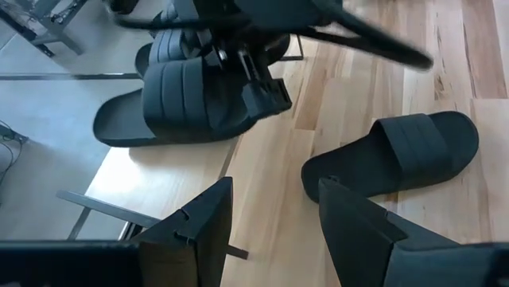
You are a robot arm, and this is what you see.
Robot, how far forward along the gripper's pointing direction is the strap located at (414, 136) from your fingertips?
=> around 0.225 m
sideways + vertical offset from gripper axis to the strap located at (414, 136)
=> right 0.198 m / down 0.048 m
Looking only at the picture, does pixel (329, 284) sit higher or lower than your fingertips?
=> lower
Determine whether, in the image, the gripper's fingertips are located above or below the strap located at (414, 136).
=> below
